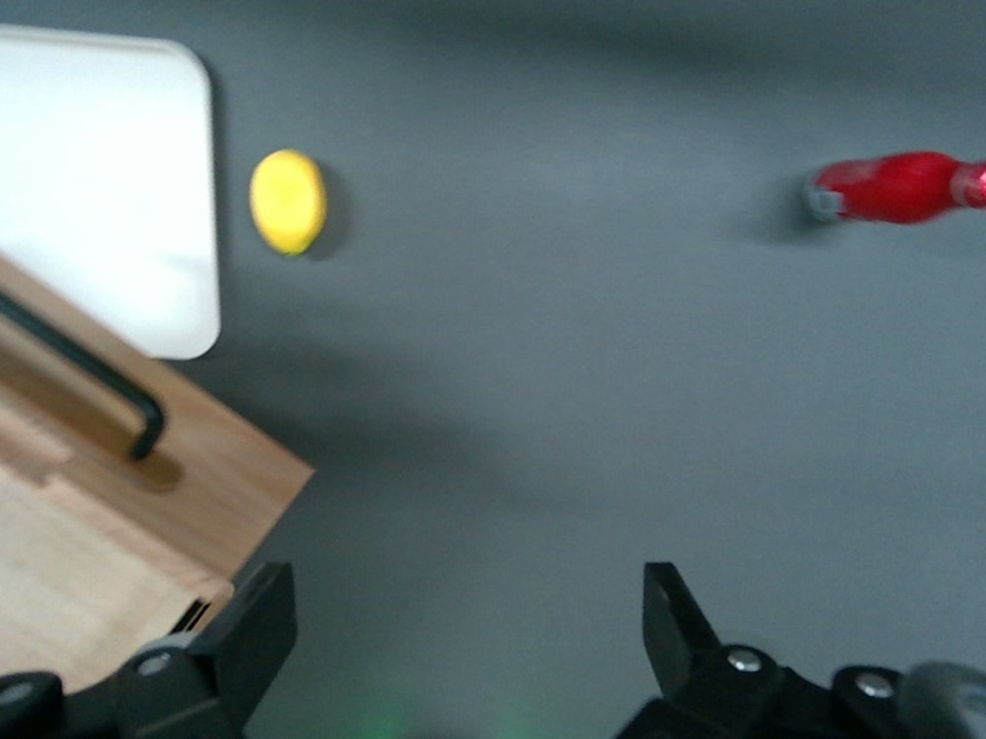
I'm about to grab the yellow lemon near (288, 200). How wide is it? The yellow lemon near (288, 200): about 6.3 cm.
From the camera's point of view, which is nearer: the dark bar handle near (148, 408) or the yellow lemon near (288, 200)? The dark bar handle is closer to the camera.
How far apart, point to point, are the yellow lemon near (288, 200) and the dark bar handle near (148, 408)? The distance is about 26.0 cm.
